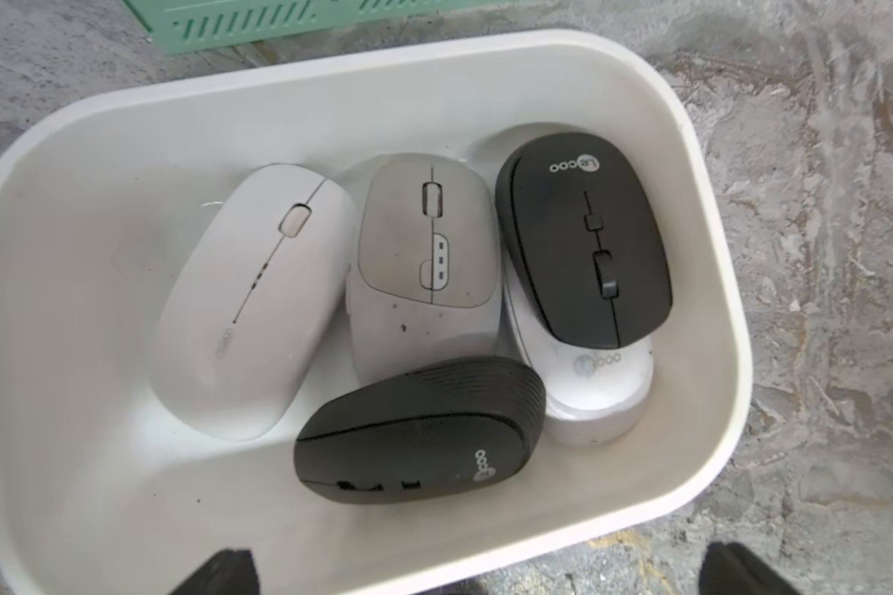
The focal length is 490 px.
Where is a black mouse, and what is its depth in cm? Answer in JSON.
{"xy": [579, 228], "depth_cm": 18.7}
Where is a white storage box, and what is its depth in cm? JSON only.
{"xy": [117, 496], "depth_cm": 17.8}
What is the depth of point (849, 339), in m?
0.250
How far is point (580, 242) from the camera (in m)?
0.186
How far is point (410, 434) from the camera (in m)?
0.170
